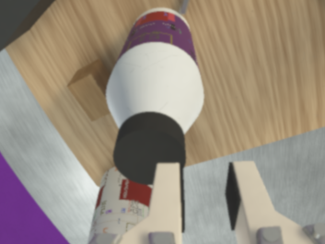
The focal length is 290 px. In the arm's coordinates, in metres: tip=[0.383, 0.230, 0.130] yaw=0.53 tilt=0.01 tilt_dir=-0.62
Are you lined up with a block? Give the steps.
Block: at (91, 89)
Going straight down, the gripper lands at: (195, 105)
Offset right in the picture ~ -0.082 m
Offset up in the picture ~ -0.035 m, ignoring height (the point only appears above the landing spot because of the viewpoint)
Picture right, in the arm's axes = (cos(yaw), sin(yaw)) = (cos(0.53), sin(0.53)) = (0.863, 0.506)
Picture up, in the arm's axes = (-sin(yaw), cos(yaw)) = (-0.506, 0.863)
Move = offset right * picture right + offset up * picture up = -0.082 * (0.863, 0.506) + (-0.035) * (-0.506, 0.863) = (-0.053, -0.072) m
Target = tip + move = (0.383, 0.230) + (-0.053, -0.072) = (0.330, 0.158) m
Distance to move = sqrt((-0.053)**2 + (-0.072)**2) = 0.089 m
Lined up (within 0.02 m)? 0.089 >= 0.02, so no
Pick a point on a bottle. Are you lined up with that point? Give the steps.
Bottle: at (155, 94)
Going straight down, the gripper lands at: (195, 105)
Offset right in the picture ~ -0.019 m
Offset up in the picture ~ 0.013 m
Picture right, in the arm's axes = (cos(yaw), sin(yaw)) = (cos(0.53), sin(0.53)) = (0.863, 0.506)
Picture up, in the arm's axes = (-sin(yaw), cos(yaw)) = (-0.506, 0.863)
Move = offset right * picture right + offset up * picture up = -0.019 * (0.863, 0.506) + 0.013 * (-0.506, 0.863) = (-0.023, 0.002) m
Target = tip + move = (0.383, 0.230) + (-0.023, 0.002) = (0.360, 0.232) m
Distance to move = sqrt((-0.023)**2 + 0.002**2) = 0.023 m
Lined up (within 0.02 m)? 0.023 >= 0.02, so no
